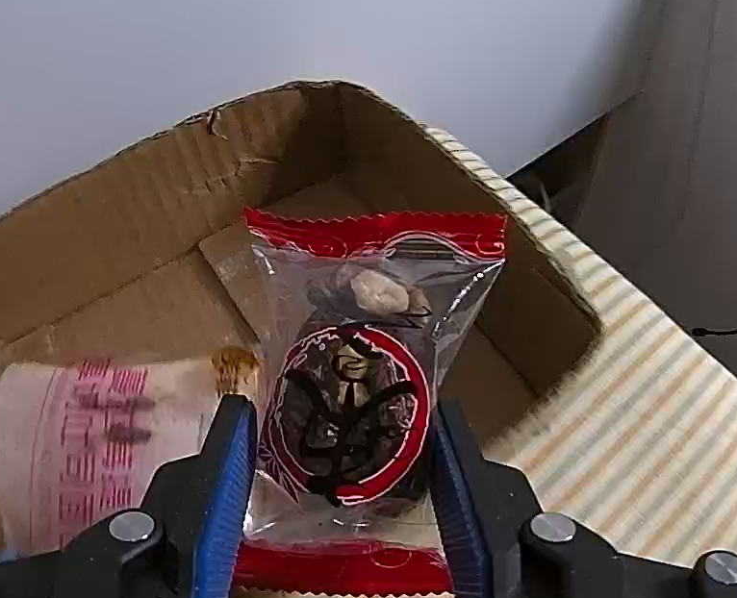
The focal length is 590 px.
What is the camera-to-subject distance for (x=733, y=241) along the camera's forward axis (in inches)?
20.22

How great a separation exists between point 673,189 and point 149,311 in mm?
525

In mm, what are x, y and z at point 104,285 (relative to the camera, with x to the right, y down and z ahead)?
(-118, -5, 248)

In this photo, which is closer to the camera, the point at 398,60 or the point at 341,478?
the point at 341,478

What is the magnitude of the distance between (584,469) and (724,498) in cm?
6.3

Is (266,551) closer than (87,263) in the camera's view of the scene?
Yes

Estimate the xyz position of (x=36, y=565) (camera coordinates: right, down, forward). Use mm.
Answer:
(-48, 40, 71)

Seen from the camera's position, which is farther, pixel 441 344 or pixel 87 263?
pixel 87 263

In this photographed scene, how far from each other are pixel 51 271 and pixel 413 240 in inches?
7.10

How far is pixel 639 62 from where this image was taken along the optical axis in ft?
1.59

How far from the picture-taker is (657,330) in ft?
0.78

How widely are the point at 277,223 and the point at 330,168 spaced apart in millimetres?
157

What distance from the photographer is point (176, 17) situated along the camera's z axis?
0.676ft

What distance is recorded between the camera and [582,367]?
6.43 inches

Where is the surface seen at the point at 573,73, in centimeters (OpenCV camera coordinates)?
(16.6, -17.8, 43.1)

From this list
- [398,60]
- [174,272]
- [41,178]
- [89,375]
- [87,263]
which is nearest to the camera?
[89,375]

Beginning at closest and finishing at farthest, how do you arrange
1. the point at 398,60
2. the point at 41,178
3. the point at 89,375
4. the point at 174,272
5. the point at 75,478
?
the point at 75,478 < the point at 89,375 < the point at 41,178 < the point at 174,272 < the point at 398,60

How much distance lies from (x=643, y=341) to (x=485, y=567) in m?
0.19

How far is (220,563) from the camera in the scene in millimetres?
83

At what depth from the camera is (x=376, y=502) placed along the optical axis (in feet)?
0.35

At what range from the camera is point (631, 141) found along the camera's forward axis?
1.853 feet

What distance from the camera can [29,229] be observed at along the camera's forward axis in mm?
212

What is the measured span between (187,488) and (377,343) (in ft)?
0.14
